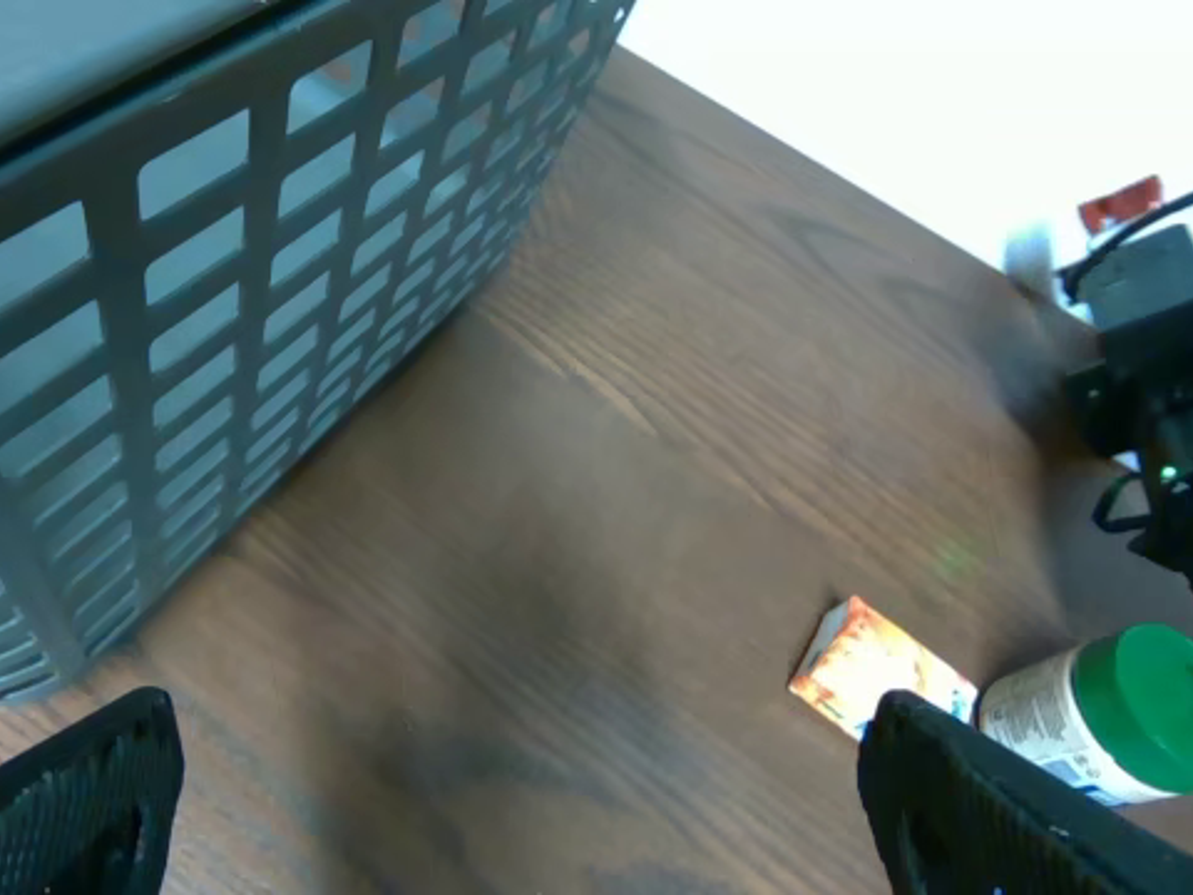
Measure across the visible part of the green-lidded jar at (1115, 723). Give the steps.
Actual span ≈ 6.7 cm
Opposite edges: (1097, 639), (1133, 802)
Span in the image = √((1133 − 1097)² + (802 − 639)²) = 167 px
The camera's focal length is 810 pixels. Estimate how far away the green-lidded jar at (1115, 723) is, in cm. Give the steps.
Depth = focal length × actual span / span in the image = 810 × 6.7 / 167 = 32.5 cm
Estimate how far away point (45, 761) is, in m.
0.073
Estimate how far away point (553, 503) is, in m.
0.396
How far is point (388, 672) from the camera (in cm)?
33.2
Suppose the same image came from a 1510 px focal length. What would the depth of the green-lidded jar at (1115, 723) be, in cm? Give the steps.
Depth = focal length × actual span / span in the image = 1510 × 6.7 / 167 = 60.6 cm
